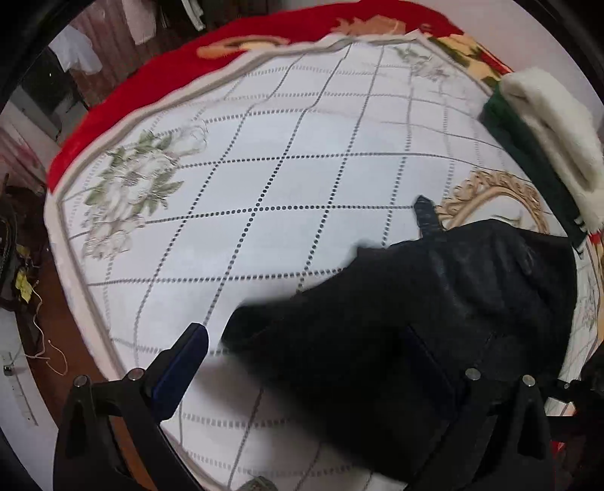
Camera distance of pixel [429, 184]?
Depth: 0.197 metres.
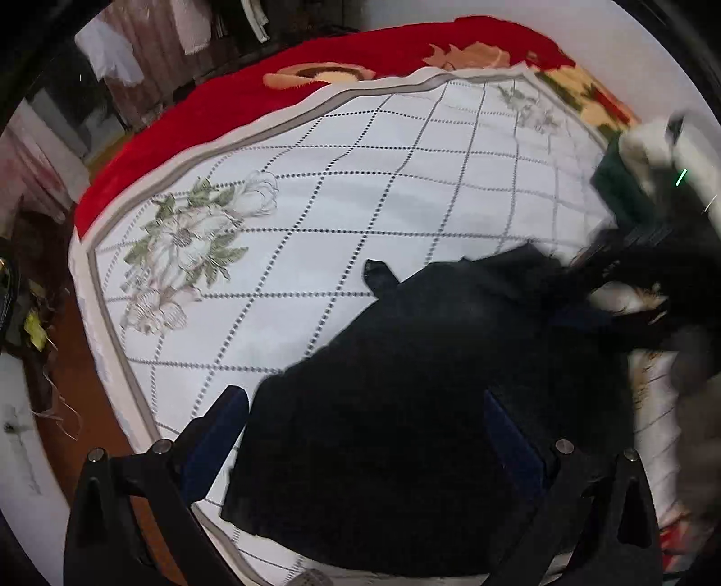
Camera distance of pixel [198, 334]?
Depth: 0.190 metres.
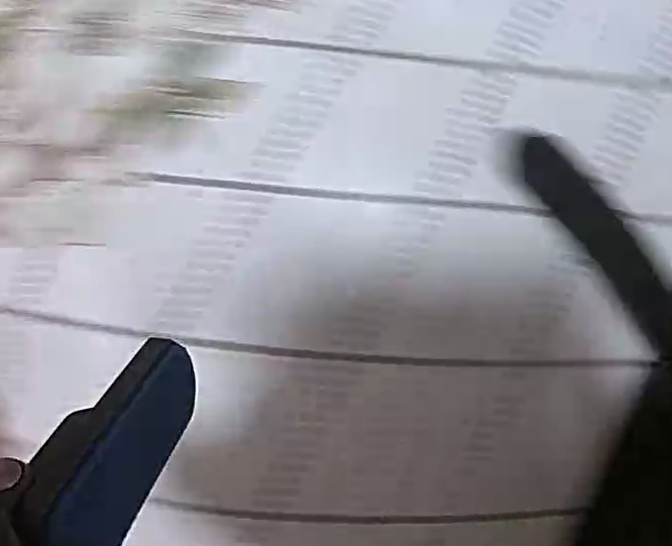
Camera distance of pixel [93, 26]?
Depth: 0.231 metres.
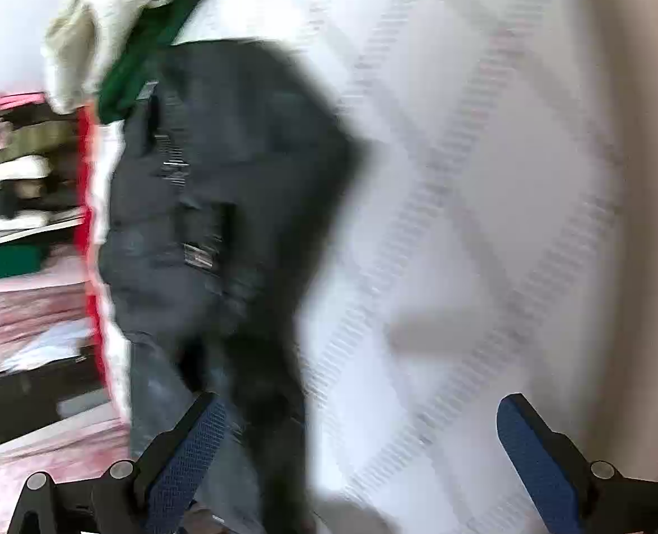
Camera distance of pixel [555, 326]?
Depth: 0.095 metres.
